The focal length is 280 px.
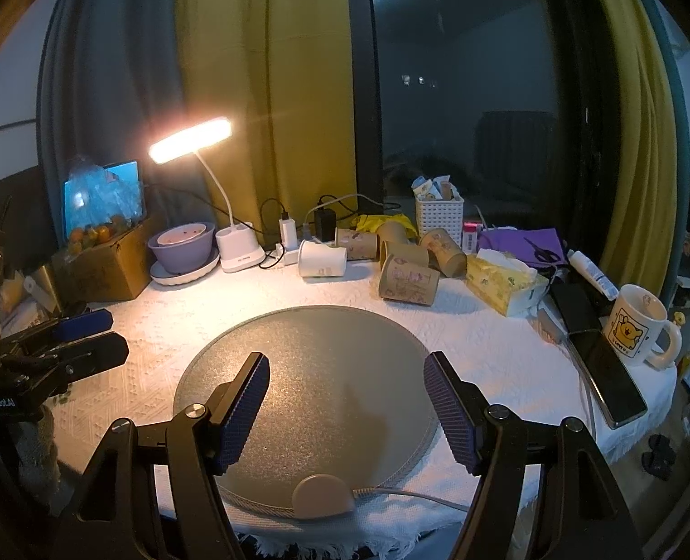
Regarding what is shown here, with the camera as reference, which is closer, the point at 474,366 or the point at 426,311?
the point at 474,366

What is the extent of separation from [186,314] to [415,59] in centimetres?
80.5

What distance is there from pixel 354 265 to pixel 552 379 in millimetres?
423

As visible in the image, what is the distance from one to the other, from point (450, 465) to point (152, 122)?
86.2 centimetres

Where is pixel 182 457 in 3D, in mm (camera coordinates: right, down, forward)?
(-42, 46, 52)

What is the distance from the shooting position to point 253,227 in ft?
2.050

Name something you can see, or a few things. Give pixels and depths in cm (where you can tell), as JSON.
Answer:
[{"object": "bear mug", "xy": [638, 330]}, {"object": "lit desk lamp", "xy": [192, 140], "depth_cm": 38.9}, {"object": "cable", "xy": [412, 493]}]

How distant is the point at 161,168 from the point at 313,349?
23.74 inches

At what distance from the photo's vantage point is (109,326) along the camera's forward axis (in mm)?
176

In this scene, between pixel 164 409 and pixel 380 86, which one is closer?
pixel 164 409

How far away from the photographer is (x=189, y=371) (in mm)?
320

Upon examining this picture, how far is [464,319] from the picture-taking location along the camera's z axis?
0.387 meters

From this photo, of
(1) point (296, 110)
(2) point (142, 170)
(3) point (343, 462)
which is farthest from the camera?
(2) point (142, 170)

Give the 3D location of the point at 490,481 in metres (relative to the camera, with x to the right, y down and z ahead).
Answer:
(0.034, 0.047, 0.046)

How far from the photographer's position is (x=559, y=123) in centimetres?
72.3

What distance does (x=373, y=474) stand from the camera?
7.97 inches

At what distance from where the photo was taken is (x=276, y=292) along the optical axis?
0.501m

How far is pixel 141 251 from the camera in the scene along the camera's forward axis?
1.691ft
